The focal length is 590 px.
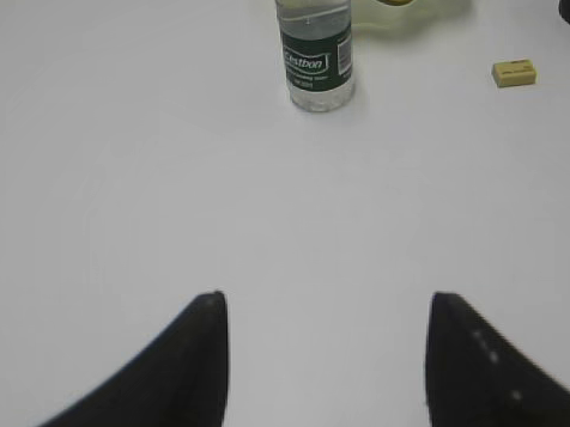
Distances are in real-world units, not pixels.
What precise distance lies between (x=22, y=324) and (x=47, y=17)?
0.38 meters

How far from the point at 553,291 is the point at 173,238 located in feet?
0.87

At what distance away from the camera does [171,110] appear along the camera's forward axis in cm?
53.0

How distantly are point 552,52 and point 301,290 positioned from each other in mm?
334

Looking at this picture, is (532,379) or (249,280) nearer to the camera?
(532,379)

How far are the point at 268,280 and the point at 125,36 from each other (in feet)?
1.12

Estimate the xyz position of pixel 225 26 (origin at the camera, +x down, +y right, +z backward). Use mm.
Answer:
(-194, -61, -603)

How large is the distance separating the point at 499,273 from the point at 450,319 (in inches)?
12.30

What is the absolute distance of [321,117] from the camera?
50.4 cm

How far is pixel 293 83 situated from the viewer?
0.49m

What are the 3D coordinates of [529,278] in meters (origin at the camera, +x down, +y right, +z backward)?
(0.043, 0.162, -0.387)

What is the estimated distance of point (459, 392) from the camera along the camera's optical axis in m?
0.10

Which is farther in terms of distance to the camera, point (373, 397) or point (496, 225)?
point (496, 225)

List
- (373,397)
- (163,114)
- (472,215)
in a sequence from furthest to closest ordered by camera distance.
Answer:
(163,114) → (472,215) → (373,397)

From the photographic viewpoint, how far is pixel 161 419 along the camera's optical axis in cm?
8.0

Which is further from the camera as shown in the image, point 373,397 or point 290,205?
point 290,205

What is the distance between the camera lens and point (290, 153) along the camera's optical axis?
1.578 feet

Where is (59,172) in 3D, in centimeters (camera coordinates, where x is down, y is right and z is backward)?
(-3.4, -18.5, -49.5)

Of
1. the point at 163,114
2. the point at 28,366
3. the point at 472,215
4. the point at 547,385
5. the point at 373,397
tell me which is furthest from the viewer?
the point at 163,114

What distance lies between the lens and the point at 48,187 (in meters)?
0.49

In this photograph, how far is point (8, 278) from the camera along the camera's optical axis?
43.5 cm

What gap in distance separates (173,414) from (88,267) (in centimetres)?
36.8

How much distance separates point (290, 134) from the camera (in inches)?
19.47
